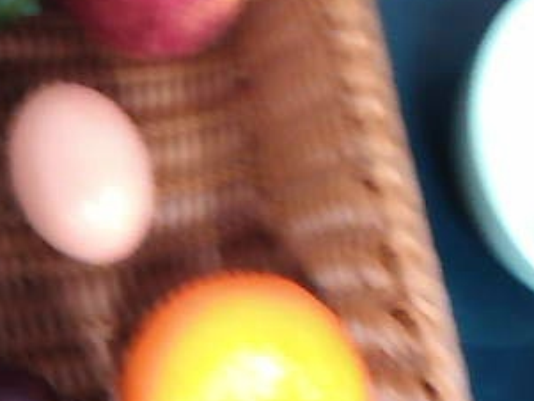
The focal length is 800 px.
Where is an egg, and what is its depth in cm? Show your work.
Position in the image: (78, 151)
Endpoints: (81, 86), (81, 259)
Span in pixels = 259 - 86 = 173 px
Real span: about 5.6 cm
Distance from the camera = focal length * real span / span in pixels = 800 * 5.6 / 173 = 25.9 cm
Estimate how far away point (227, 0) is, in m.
0.259
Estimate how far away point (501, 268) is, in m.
0.331
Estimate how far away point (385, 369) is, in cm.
26.4
